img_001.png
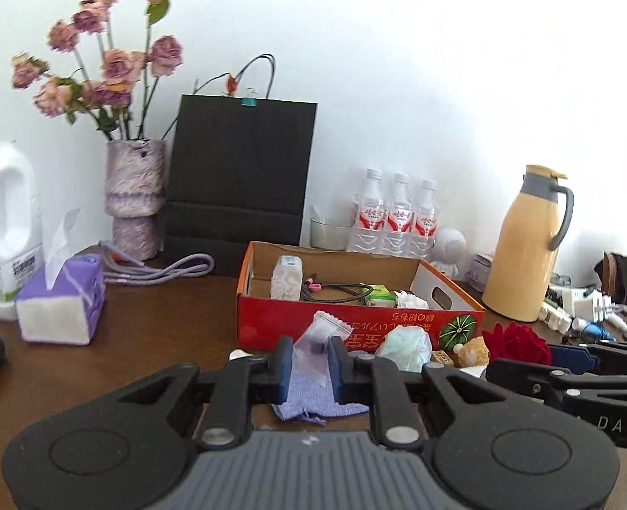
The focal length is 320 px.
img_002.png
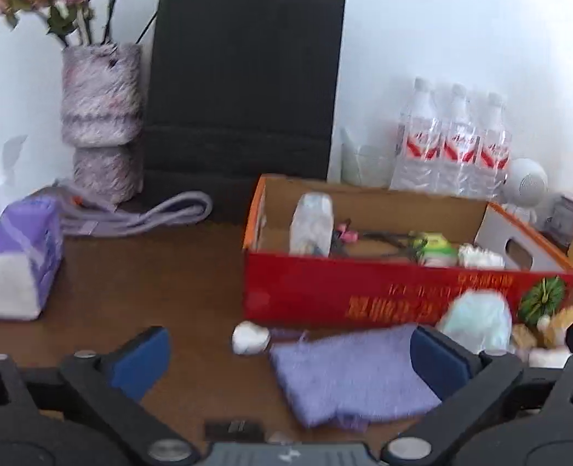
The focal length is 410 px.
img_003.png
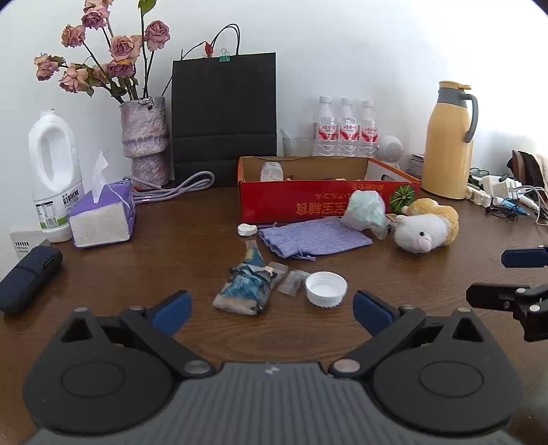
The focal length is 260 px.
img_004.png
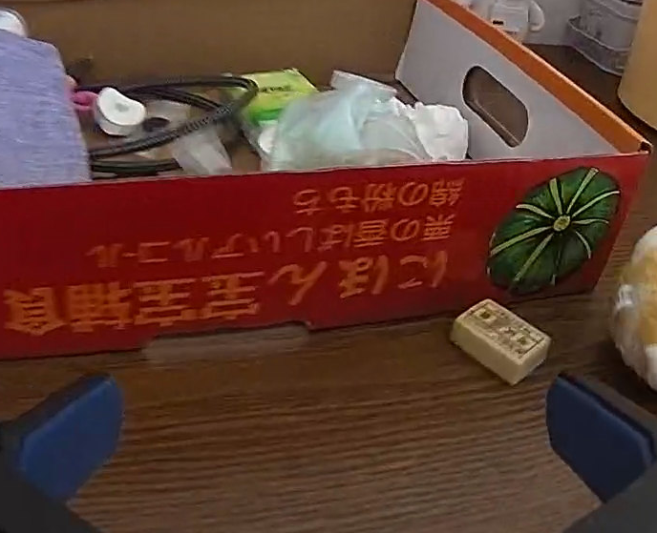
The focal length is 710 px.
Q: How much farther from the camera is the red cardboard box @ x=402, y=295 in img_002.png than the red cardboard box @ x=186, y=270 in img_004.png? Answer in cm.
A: 11
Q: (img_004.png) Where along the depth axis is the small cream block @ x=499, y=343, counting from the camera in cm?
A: 25
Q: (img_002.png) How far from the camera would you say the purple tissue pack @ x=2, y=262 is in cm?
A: 28
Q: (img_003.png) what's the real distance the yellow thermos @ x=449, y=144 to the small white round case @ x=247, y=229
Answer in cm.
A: 55
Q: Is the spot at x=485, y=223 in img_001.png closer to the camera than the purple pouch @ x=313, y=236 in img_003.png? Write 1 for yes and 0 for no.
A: 0
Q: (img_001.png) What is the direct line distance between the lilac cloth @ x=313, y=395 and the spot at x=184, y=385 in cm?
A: 23
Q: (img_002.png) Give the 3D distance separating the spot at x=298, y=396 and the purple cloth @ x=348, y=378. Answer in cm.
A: 4
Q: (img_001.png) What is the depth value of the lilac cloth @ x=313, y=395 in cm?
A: 29
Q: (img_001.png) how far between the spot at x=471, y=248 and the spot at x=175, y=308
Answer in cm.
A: 68
